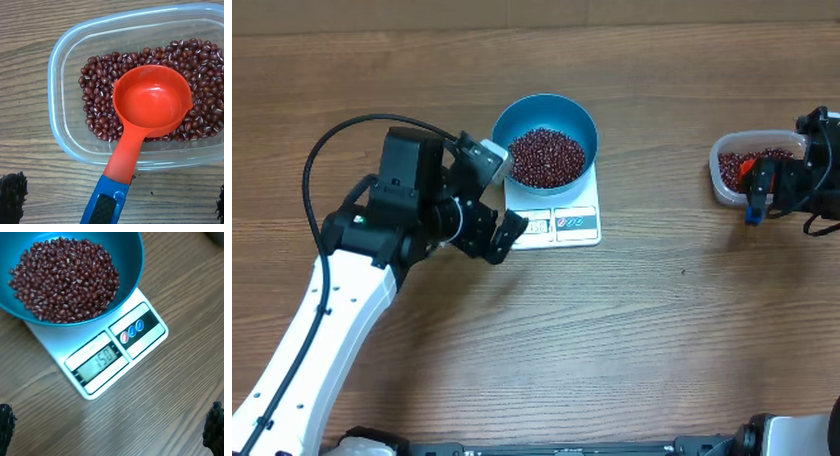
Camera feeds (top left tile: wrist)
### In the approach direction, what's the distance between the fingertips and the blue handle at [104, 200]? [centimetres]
~2.3 centimetres

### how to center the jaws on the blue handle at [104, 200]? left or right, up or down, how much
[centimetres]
1.4 centimetres left, then 3.6 centimetres down

